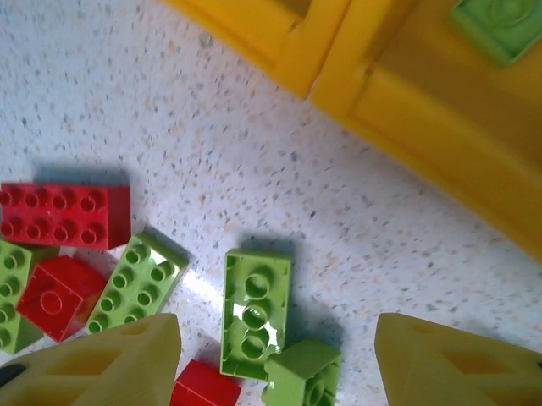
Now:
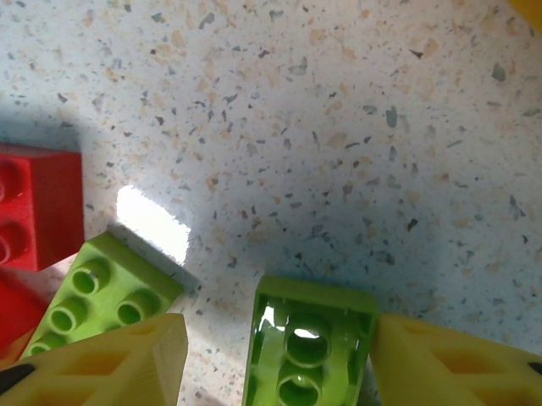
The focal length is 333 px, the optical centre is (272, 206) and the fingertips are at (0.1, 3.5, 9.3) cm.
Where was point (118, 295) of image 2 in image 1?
[150, 265]
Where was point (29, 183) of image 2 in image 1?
[106, 202]
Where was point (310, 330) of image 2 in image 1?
[259, 278]
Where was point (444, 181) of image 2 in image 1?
[326, 189]
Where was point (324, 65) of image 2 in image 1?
[256, 132]
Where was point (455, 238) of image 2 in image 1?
[337, 220]
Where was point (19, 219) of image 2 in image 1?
[100, 221]
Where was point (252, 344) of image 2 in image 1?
[225, 288]
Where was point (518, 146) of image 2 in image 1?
[361, 167]
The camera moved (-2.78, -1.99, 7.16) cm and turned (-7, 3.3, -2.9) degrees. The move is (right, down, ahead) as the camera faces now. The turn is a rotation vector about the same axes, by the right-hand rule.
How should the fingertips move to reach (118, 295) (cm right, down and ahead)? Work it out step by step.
Same point in image 1: (150, 265)
Lens distortion: small
Without the rotation = (150, 265) rotated by (7, -3.3, 2.9) degrees = (128, 218)
Shift in y = 218 - 295 = -77 px
Pixels from centre = 218 - 206 = 12 px
Depth = (focal length × move down - pixels from centre × move ahead) / shift = (333 × (-1.99) - 12 × 7.16) / (-77) = (-662.67 - 85.92) / (-77) = -748.59 / (-77) = 9.7 cm
Right of the camera = (x - centre x) × depth / focal length = (118 - 272) × 9.7 / 333 = -4.5 cm
Down from the camera = (y - centre y) × depth / focal length = (295 - 206) × 9.7 / 333 = 2.6 cm
Offset = (right, down, depth) - fingertips = (-4.5, 2.6, 9.7) - (0.1, 3.5, 9.3) = (-4.6, -0.9, 0.4) cm
Between the fingers? maybe
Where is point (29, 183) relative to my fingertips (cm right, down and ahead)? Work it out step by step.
Same point in image 1: (106, 202)
Lens distortion: small
Without the rotation = (106, 202) rotated by (7, -3.3, 2.9) degrees = (81, 151)
Shift in x = 81 - 29 = 52 px
Pixels from centre = 81 - 272 = -191 px
Depth = (focal length × move right - pixels from centre × move ahead) / shift = (333 × (-2.78) - (-191) × 7.16) / 52 = (-925.74 - (-1367.56)) / 52 = 441.82 / 52 = 8.5 cm
Right of the camera = (x - centre x) × depth / focal length = (29 - 272) × 8.5 / 333 = -6.2 cm
Down from the camera = (y - centre y) × depth / focal length = (183 - 206) × 8.5 / 333 = -0.6 cm
Offset = (right, down, depth) - fingertips = (-6.2, -0.6, 8.5) - (0.1, 3.5, 9.3) = (-6.3, -4.1, -0.8) cm
Between the fingers? no
